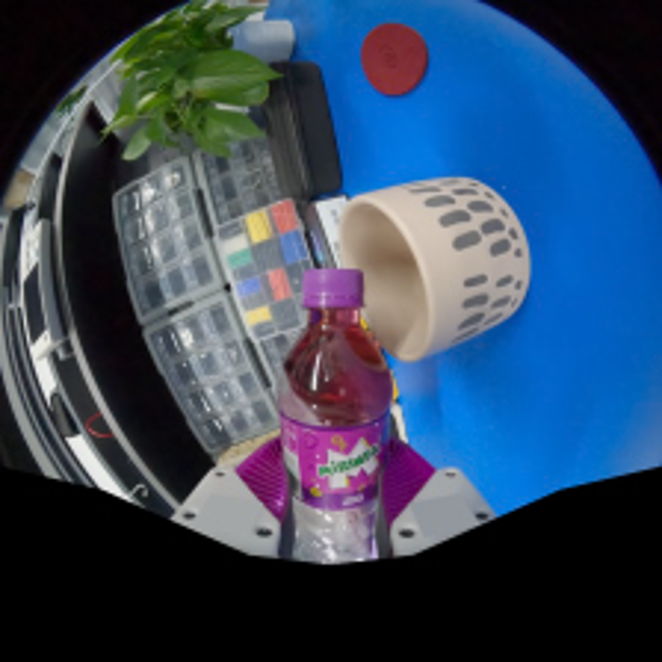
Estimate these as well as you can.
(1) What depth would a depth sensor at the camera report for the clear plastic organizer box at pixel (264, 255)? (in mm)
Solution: ~365mm.
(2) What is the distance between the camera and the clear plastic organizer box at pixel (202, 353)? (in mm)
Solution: ~412mm.
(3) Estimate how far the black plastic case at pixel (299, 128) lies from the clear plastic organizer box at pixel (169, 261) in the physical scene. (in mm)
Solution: ~300mm.
